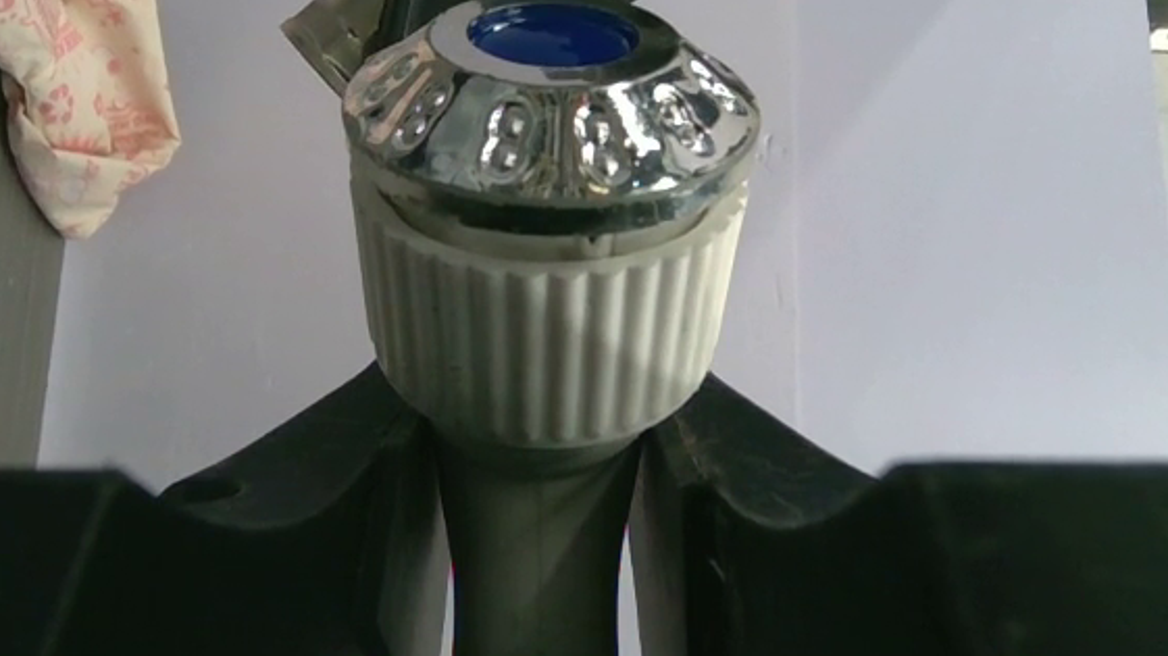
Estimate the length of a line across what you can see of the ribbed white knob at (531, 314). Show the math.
True size ≈ 3.4 cm
Opposite edges: (368, 310), (722, 320)
Apparent size = sqrt((722 - 368)^2 + (320 - 310)^2) = 354 px
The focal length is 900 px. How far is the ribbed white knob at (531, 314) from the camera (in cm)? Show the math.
Depth = focal length * true size / apparent size = 900 * 3.4 / 354 = 8.6 cm
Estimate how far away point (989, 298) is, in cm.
76.8
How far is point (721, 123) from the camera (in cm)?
7.9
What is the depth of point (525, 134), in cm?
7.4
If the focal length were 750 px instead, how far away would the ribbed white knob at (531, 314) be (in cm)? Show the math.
Depth = focal length * true size / apparent size = 750 * 3.4 / 354 = 7.2 cm
